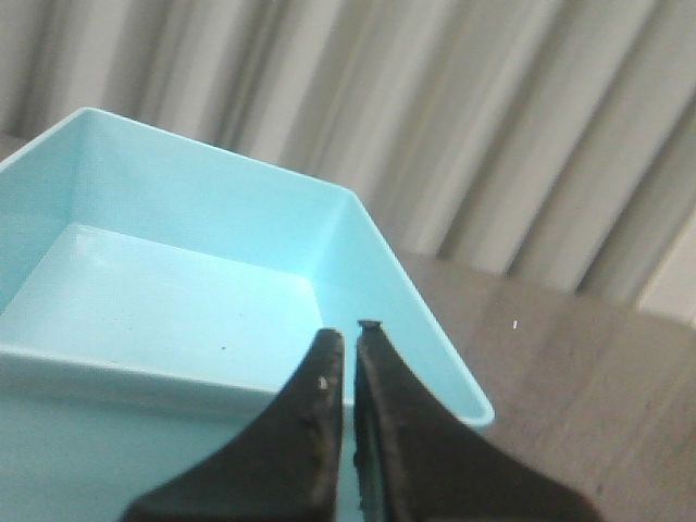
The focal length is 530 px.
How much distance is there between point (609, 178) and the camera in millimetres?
728

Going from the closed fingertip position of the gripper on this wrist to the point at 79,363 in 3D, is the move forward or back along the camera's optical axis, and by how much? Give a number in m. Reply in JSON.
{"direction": "forward", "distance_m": 0.058}

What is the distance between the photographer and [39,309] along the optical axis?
33.8 cm

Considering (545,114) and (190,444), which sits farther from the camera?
(545,114)

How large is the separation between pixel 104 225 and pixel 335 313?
21.2 cm

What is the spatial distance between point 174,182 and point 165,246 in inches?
2.34

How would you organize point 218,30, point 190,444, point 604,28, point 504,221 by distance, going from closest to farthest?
1. point 190,444
2. point 218,30
3. point 604,28
4. point 504,221

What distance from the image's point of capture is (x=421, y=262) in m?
0.74

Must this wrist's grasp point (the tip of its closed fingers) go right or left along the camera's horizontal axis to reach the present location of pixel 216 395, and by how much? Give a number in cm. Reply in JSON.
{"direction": "left", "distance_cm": 4.6}

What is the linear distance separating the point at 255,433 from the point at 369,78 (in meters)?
0.59

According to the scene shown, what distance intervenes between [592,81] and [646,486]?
46.3cm

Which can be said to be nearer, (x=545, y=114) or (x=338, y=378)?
(x=338, y=378)

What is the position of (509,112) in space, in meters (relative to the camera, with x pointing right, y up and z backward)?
(0.208, 0.164, -0.696)

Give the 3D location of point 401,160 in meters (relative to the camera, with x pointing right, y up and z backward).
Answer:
(0.068, 0.101, -0.685)

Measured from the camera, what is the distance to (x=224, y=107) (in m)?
0.64

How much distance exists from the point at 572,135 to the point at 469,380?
553mm

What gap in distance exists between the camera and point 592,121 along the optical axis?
0.72 meters

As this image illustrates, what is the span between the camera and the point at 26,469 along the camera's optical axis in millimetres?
189

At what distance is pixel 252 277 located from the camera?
1.604 ft

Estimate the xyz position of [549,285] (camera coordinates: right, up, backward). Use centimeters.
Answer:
(30.2, -6.9, -80.8)

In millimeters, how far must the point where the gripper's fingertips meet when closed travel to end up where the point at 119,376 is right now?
98

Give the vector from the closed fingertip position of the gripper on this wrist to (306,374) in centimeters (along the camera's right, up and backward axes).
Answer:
(-0.7, 1.0, 2.7)

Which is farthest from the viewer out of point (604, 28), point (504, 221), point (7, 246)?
point (504, 221)

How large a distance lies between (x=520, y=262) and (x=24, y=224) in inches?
25.16

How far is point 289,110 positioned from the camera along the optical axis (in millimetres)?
627

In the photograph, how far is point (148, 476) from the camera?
201mm
